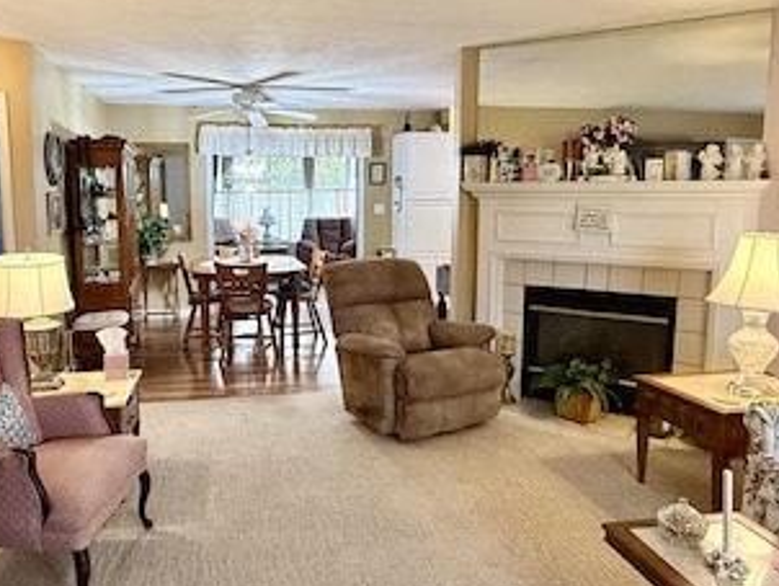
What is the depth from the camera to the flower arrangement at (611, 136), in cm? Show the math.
Edge pixels: (580, 129), (635, 135)
Real size across the view ~ 33.7 cm
Size in pixels = sqrt((635 - 580)**2 + (135 - 129)**2) = 55 px
Focal length ~ 690 px
Distance from the camera = focal length * real size / size in pixels = 690 * 33.7 / 55 = 422.8 cm
